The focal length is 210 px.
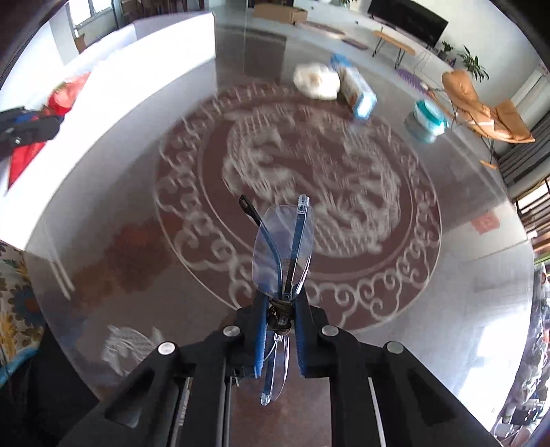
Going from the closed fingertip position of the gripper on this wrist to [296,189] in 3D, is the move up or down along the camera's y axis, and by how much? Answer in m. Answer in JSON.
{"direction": "up", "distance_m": 0.082}

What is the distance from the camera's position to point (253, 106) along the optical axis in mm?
235

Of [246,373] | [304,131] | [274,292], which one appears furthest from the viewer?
[304,131]

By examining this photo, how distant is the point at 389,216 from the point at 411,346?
0.14 m

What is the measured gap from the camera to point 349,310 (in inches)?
6.69

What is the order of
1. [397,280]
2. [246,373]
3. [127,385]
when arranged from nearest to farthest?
[127,385], [246,373], [397,280]

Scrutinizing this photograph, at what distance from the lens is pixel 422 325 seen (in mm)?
172

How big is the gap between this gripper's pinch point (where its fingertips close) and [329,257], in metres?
0.07

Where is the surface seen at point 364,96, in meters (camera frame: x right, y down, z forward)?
(0.115, -0.186, 0.220)

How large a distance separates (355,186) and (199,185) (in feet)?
0.53

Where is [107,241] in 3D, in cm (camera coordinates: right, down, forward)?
(-17.1, 0.5, 16.2)

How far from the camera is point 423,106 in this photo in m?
0.26

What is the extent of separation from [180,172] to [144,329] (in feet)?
0.51

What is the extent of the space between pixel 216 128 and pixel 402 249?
24.6 cm

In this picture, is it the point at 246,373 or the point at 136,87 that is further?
the point at 136,87

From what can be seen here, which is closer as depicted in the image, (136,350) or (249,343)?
(249,343)

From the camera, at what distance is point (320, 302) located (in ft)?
0.56

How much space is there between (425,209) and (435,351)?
17.3cm

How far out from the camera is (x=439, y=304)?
18.1cm

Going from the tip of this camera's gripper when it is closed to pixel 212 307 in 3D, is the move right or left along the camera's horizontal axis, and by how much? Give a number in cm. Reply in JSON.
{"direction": "left", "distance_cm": 5.3}

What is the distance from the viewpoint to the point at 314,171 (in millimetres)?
211

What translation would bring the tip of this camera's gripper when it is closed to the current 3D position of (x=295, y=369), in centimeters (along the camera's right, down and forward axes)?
(1.3, 7.3, 2.1)

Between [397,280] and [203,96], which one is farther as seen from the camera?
[203,96]

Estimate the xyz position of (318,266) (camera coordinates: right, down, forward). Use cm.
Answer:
(3.5, 2.6, 18.0)

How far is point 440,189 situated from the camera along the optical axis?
0.24m

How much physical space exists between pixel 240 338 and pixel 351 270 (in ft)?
0.44

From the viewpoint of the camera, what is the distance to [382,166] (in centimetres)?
22.8
